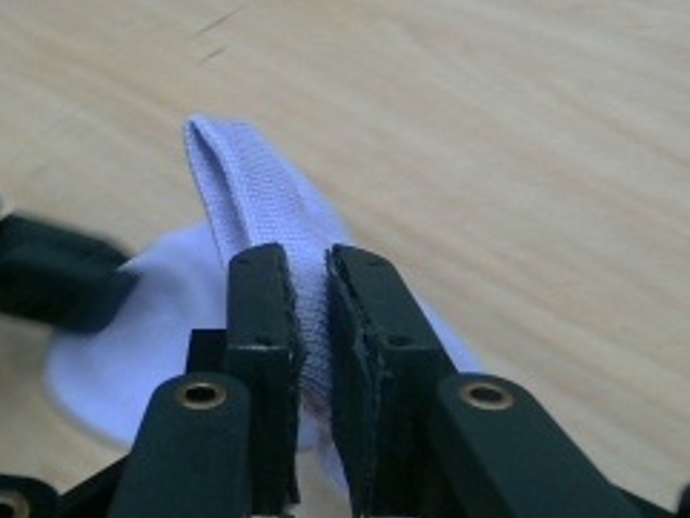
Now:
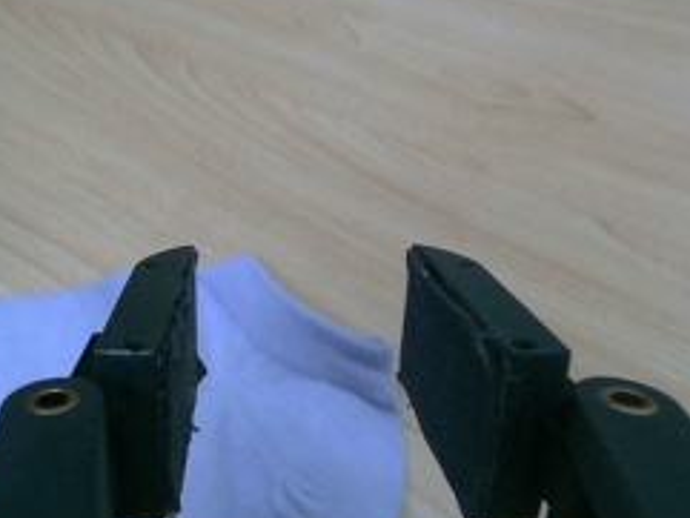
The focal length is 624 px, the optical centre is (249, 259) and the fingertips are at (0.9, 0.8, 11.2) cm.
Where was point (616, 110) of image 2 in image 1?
out of view
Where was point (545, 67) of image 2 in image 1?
out of view
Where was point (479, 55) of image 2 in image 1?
out of view
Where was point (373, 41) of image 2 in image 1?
[663, 27]
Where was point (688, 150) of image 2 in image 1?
out of view
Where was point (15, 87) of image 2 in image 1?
[289, 61]
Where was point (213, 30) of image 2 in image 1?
[482, 14]
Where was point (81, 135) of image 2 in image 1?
[361, 106]
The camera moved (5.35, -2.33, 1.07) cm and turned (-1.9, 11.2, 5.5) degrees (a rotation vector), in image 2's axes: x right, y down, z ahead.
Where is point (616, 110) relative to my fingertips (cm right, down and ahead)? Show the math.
Match in image 1: out of view, so can't triangulate
Depth by eye ≈ 22.8 cm
Right of the camera ≈ 13.6 cm
Down from the camera ≈ -5.5 cm
From the fingertips = (right, down, depth) − fingertips = (13.6, -5.5, 22.8) − (0.9, 0.8, 11.2) = (12.7, -6.3, 11.6) cm
Between the fingers? no
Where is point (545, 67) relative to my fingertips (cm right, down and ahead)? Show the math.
Match in image 1: out of view, so can't triangulate
Depth by eye ≈ 24.5 cm
Right of the camera = (x − centre x) × depth / focal length = (545 − 249) × 24.5 / 624 = 11.6 cm
Down from the camera = (y − centre y) × depth / focal length = (67 − 259) × 24.5 / 624 = -7.5 cm
From the fingertips = (right, down, depth) − fingertips = (11.6, -7.5, 24.5) − (0.9, 0.8, 11.2) = (10.7, -8.3, 13.3) cm
Between the fingers? no
